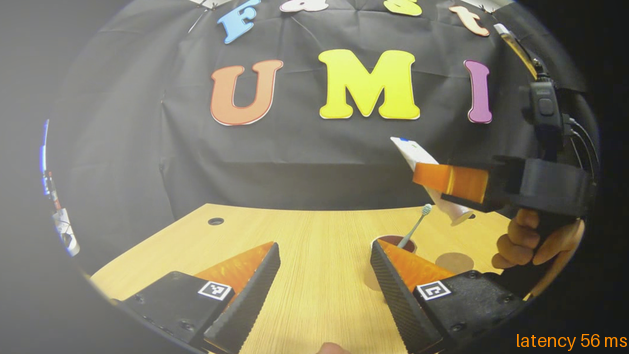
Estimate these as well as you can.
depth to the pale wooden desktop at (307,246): 39.9 cm
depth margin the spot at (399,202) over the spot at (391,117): 8.5 cm
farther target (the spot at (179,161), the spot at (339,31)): the spot at (179,161)
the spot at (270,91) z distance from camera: 57.1 cm
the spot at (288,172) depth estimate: 61.0 cm
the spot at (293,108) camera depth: 57.7 cm
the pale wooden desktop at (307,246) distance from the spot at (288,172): 29.4 cm
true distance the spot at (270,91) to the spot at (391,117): 41.5 cm
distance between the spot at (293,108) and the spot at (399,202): 51.9 cm
